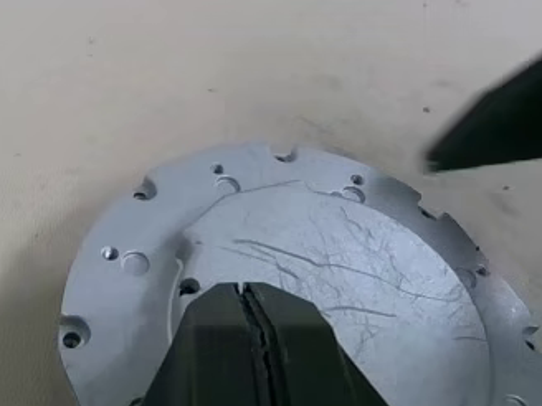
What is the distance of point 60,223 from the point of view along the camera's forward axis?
151 mm

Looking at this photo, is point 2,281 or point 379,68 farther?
point 379,68

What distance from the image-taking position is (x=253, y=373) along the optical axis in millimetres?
68

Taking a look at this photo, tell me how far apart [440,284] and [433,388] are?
0.072 ft

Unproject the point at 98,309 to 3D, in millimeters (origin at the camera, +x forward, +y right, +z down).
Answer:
(108, -29, 18)

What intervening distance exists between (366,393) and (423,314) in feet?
0.19

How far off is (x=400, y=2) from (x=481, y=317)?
17.1 centimetres

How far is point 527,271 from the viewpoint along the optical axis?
0.20 metres

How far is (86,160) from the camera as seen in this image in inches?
6.54

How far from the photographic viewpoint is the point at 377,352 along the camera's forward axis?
0.12m

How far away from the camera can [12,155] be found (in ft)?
0.52

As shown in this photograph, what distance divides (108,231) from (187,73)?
9.4 centimetres

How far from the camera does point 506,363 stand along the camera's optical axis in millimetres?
128

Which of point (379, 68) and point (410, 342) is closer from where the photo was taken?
point (410, 342)

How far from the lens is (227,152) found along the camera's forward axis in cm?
14.1

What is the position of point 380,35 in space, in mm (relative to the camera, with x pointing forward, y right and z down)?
(249, 39, -61)

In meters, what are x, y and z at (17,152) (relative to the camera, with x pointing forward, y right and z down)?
(0.161, -0.064, -0.013)

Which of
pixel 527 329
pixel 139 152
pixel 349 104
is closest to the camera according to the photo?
pixel 527 329

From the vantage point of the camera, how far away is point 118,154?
0.17 meters

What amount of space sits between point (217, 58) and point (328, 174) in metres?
0.08

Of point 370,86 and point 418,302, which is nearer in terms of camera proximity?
point 418,302

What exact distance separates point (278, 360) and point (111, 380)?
42mm

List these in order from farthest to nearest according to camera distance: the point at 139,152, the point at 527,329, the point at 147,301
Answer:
the point at 139,152 > the point at 527,329 > the point at 147,301
